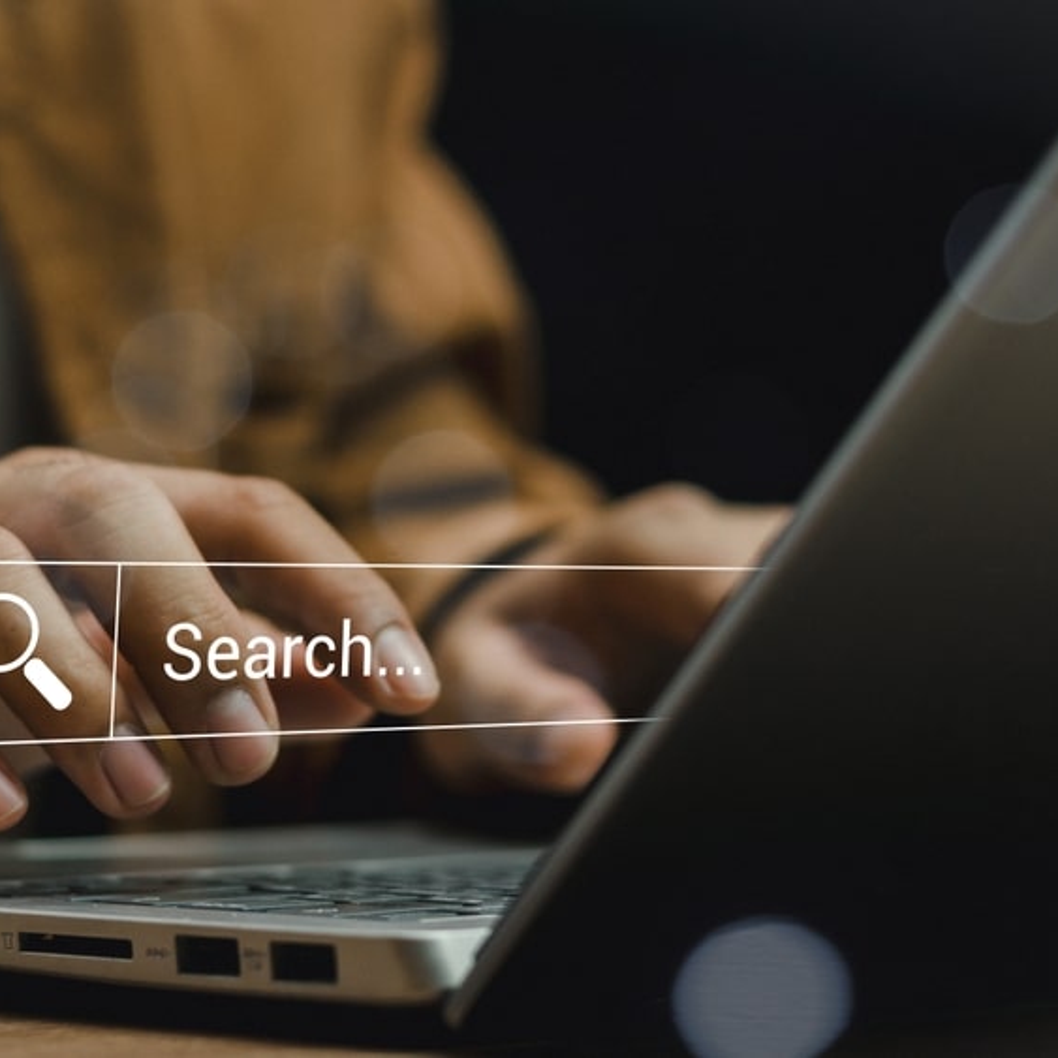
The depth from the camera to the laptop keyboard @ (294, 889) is 55 cm.
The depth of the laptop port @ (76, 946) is 48 cm.
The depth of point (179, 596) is 57 cm.
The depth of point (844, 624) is 42 cm.
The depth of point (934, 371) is 41 cm.
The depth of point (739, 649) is 42 cm.
